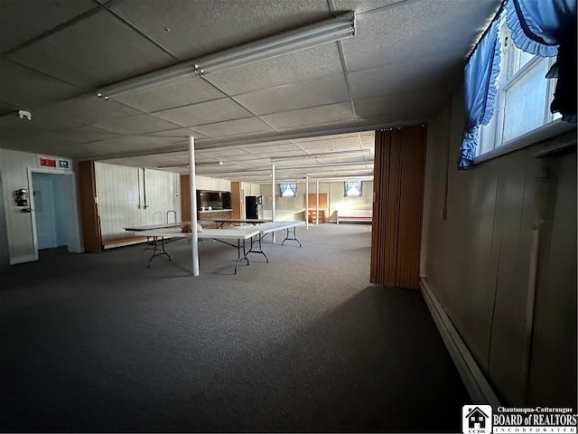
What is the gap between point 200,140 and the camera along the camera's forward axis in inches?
167

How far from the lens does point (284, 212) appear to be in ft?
46.6

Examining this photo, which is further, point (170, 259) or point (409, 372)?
point (170, 259)

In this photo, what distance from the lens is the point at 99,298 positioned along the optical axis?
300 cm

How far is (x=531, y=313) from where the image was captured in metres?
1.06

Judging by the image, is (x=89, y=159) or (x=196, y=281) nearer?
(x=196, y=281)

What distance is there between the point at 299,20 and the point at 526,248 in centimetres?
182

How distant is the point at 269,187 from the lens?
1461 cm

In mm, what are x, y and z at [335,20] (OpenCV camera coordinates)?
(286, -1208, 1396)

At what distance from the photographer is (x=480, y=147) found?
183 cm

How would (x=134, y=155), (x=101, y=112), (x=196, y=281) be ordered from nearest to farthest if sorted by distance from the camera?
(x=101, y=112) < (x=196, y=281) < (x=134, y=155)

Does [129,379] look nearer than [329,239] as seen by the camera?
Yes

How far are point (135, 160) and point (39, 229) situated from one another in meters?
3.37

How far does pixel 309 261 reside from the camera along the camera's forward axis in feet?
16.0

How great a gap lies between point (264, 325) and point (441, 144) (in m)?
2.91

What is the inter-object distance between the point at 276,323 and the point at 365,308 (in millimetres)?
1084

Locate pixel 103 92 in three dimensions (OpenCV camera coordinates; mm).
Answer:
(-1849, -1237, 2262)

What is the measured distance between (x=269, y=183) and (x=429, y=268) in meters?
11.8

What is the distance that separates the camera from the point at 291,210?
1410 cm

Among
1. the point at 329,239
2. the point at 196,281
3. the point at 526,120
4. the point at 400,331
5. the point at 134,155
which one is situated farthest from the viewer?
the point at 329,239

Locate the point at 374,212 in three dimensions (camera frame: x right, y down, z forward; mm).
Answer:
(1328, -77, 3531)

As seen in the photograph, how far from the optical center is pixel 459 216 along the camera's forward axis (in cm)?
208

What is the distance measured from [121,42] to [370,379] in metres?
2.97
